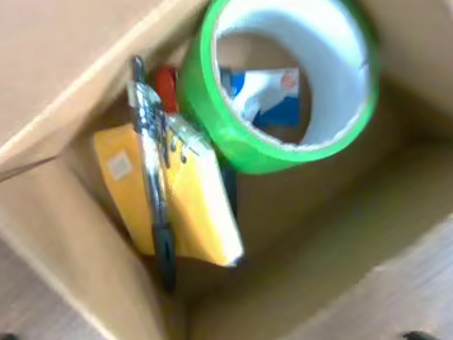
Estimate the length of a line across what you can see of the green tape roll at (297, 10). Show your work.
Actual size: about 9.5 cm
Edges: (180, 76), (377, 76)
Apparent size = 377 - 180 = 197 px
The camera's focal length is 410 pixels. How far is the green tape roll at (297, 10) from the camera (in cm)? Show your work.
Distance = focal length * actual size / apparent size = 410 * 9.5 / 197 = 19.8 cm
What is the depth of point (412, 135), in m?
0.250
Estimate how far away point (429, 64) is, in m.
0.186
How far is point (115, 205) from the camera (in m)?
0.263
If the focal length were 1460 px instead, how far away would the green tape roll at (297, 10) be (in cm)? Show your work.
Distance = focal length * actual size / apparent size = 1460 * 9.5 / 197 = 70.4 cm
